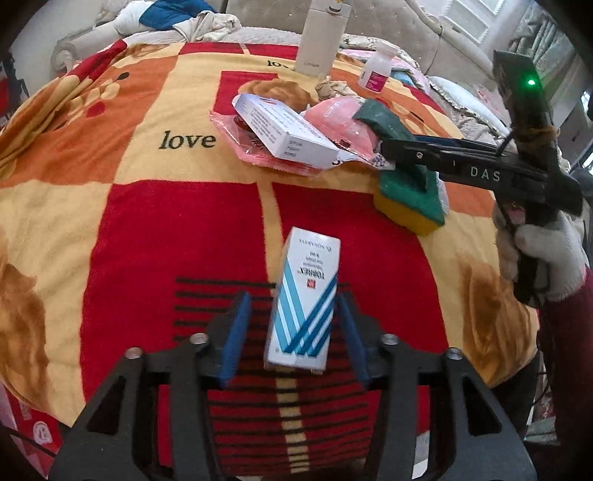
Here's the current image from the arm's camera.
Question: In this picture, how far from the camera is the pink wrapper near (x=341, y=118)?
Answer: 0.168 m

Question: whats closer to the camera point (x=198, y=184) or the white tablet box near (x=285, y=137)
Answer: the white tablet box near (x=285, y=137)

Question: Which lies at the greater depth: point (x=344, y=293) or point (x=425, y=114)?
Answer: point (x=425, y=114)

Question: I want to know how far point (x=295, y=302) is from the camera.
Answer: 0.104 m

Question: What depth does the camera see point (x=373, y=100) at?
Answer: 0.177 m

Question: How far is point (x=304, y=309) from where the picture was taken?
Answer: 0.103 m

